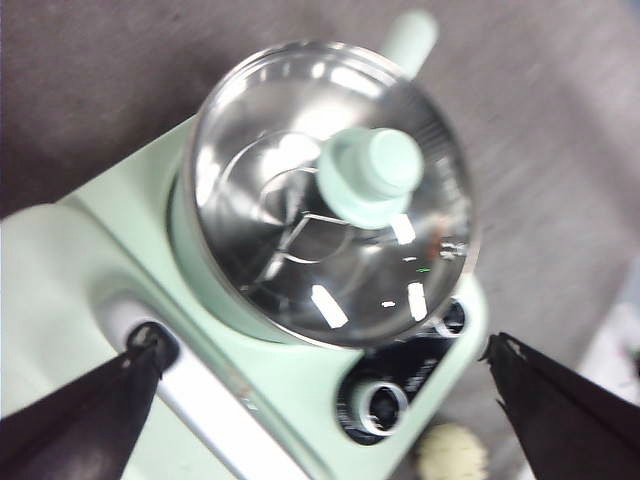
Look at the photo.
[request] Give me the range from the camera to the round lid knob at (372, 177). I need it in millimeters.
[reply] Approx. 188 millimeters.
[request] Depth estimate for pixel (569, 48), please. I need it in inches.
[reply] Approx. 22.4 inches.
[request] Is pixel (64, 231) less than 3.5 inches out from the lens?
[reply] No.
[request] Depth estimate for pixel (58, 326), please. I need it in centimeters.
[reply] Approx. 21.2 centimeters.
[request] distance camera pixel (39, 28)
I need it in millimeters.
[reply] Approx. 318 millimeters.
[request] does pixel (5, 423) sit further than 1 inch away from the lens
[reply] Yes.
